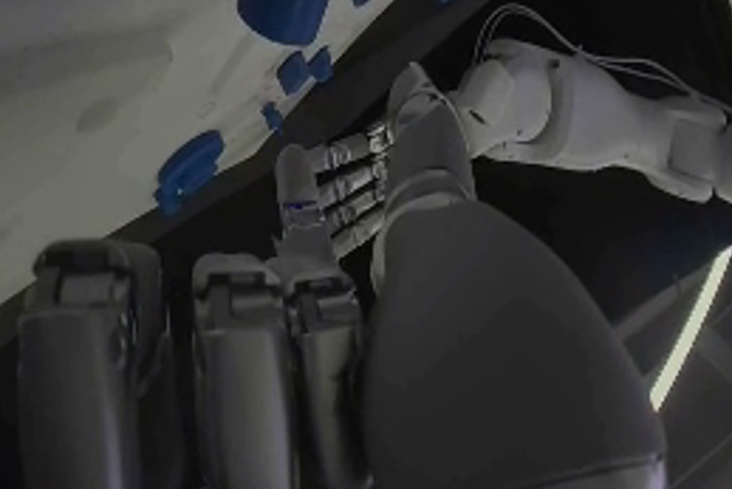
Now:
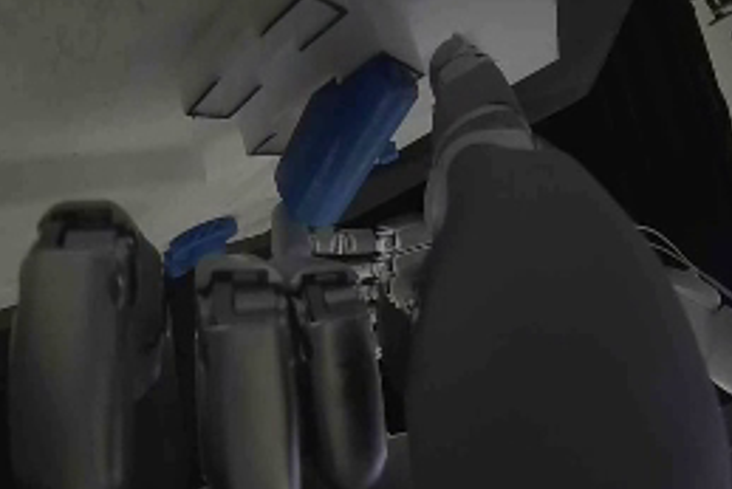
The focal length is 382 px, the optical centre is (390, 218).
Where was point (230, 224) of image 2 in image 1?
[215, 139]
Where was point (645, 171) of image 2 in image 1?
[631, 15]
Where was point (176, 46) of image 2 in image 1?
out of view
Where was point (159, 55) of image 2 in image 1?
out of view
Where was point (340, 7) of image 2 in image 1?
out of view
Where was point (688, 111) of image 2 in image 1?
out of view
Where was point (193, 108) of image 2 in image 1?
out of view
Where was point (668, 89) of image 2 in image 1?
out of view
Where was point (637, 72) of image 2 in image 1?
out of view
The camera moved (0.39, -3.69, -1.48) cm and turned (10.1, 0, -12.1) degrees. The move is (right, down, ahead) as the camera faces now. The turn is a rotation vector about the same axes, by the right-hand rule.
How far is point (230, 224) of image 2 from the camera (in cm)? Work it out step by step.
Match in image 1: (215, 139)
Lens distortion: too large to triangulate
Estimated depth ≈ 31.3 cm
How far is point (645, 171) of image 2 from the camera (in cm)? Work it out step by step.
Match in image 1: (631, 15)
Lens distortion: too large to triangulate
Estimated depth ≈ 104.6 cm
